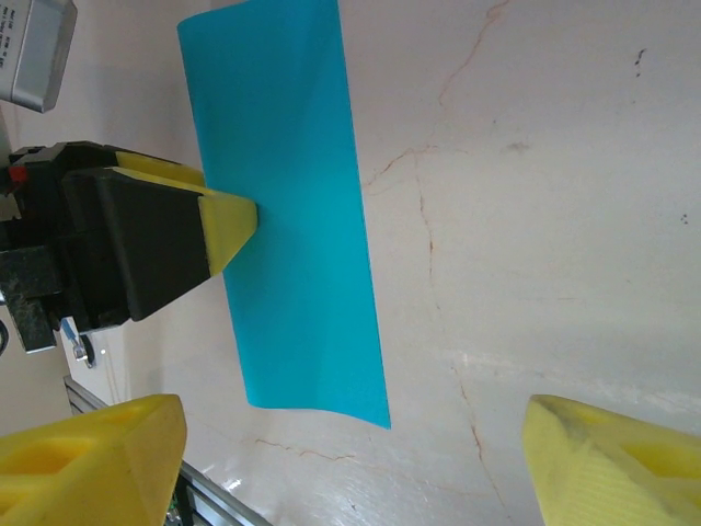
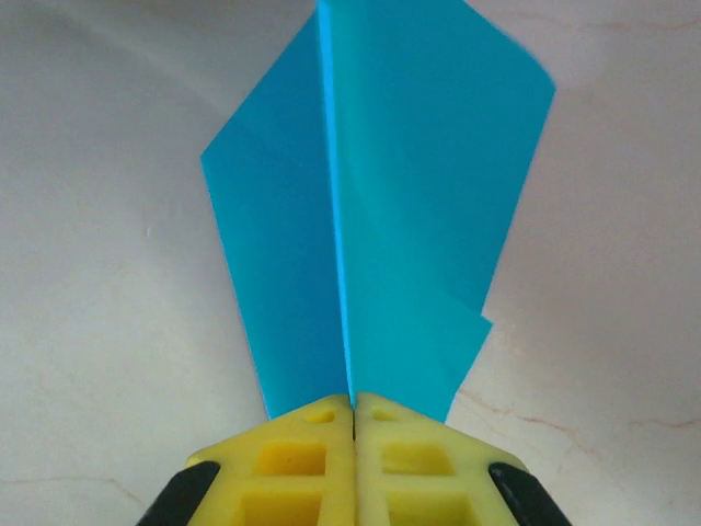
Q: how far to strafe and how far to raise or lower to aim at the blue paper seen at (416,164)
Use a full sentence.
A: The in-plane displacement between the gripper axis and the blue paper seen at (416,164) amounts to 2.1 cm to the right and 3.7 cm up.
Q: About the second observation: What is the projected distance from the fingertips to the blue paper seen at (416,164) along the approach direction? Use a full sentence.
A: The gripper's remaining advance to be level with the blue paper seen at (416,164) is 7.5 cm.
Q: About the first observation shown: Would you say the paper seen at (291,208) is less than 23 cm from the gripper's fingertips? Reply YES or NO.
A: YES
